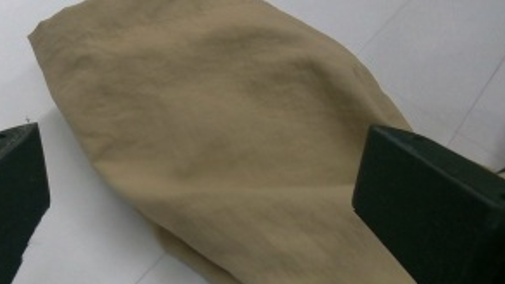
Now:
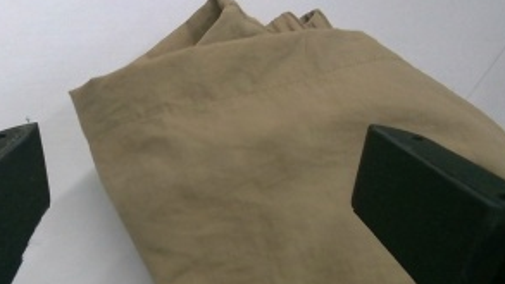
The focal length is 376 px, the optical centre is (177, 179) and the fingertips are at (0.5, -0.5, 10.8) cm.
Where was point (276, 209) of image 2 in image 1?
[169, 99]
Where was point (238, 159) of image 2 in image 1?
[139, 65]
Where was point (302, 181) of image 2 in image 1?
[187, 81]
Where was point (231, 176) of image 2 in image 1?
[137, 78]
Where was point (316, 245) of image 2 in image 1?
[200, 125]
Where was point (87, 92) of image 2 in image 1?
[37, 32]
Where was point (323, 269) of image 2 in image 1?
[207, 143]
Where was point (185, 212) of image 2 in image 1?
[105, 105]
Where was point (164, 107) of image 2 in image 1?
[87, 35]
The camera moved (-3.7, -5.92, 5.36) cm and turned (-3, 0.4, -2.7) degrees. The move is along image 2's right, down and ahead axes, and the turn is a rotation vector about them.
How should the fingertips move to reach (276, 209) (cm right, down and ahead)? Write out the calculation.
In image 1: (169, 99)
Lens distortion: small
Without the rotation = (169, 99) rotated by (3, -0.4, 2.7) degrees = (171, 78)
Disparity in y = 78 − 209 = -131 px
Pixels from centre = 78 − 179 = -101 px
Depth = (focal length × move down − pixels from centre × move ahead) / disparity = (376 × (-5.92) − (-101) × 5.36) / (-131) = (-2225.92 − (-541.36)) / (-131) = -1684.56 / (-131) = 12.9 cm
Right of the camera = (x − centre x) × depth / focal length = (276 − 177) × 12.9 / 376 = 3.4 cm
Down from the camera = (y − centre y) × depth / focal length = (209 − 179) × 12.9 / 376 = 1.0 cm
Offset = (right, down, depth) − fingertips = (3.4, 1.0, 12.9) − (0.5, -0.5, 10.8) = (2.9, 1.5, 2.1) cm
Would the fingertips close on that exact spot? no
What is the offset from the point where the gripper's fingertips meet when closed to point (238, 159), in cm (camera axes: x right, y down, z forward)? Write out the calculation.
In image 1: (139, 65)
Lens distortion: small
Without the rotation = (139, 65) rotated by (3, -0.4, 2.7) degrees = (142, 41)
Disparity in y = 41 − 159 = -118 px
Pixels from centre = 41 − 179 = -138 px
Depth = (focal length × move down − pixels from centre × move ahead) / disparity = (376 × (-5.92) − (-138) × 5.36) / (-118) = (-2225.92 − (-739.68)) / (-118) = -1486.24 / (-118) = 12.6 cm
Right of the camera = (x − centre x) × depth / focal length = (238 − 177) × 12.6 / 376 = 2.0 cm
Down from the camera = (y − centre y) × depth / focal length = (159 − 179) × 12.6 / 376 = -0.7 cm
Offset = (right, down, depth) − fingertips = (2.0, -0.7, 12.6) − (0.5, -0.5, 10.8) = (1.5, -0.2, 1.8) cm
Would the fingertips close on that exact spot? no
